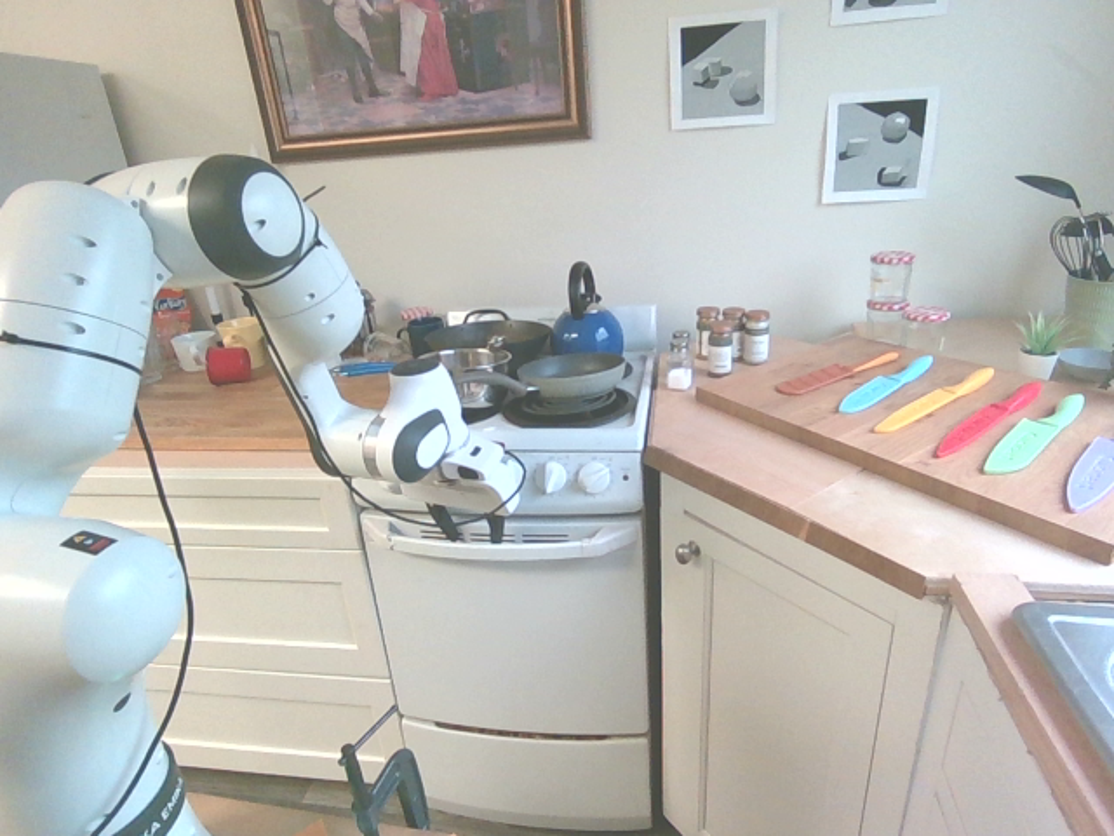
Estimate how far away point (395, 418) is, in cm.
87.9
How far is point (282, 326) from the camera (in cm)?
71.8
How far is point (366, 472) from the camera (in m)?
0.900
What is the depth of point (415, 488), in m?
1.088
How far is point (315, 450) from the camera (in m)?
0.907
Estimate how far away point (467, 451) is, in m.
0.991
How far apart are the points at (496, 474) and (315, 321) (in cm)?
37.6
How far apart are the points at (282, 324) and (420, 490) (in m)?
0.432
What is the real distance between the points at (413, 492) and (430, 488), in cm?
4.3
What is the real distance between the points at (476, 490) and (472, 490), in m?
0.007
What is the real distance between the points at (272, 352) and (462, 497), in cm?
37.1
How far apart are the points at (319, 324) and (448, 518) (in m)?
0.491
